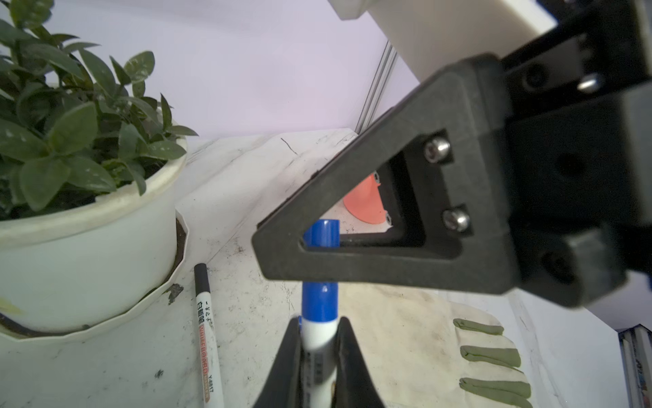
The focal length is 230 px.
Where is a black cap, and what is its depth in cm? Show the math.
Pixel: (202, 286)
Edge pixels: (200, 263), (203, 291)
Size in pixels = sqrt((203 - 200)**2 + (291 - 263)**2) = 28 px
Physical size ~ 3.0 cm
Distance = focal length * physical size / size in pixels = 230 * 3.0 / 28 = 24.6 cm
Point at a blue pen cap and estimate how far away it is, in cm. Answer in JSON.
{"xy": [322, 234], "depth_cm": 8.3}
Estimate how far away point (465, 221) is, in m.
0.068
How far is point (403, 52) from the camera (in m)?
0.103
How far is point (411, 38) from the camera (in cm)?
9.7
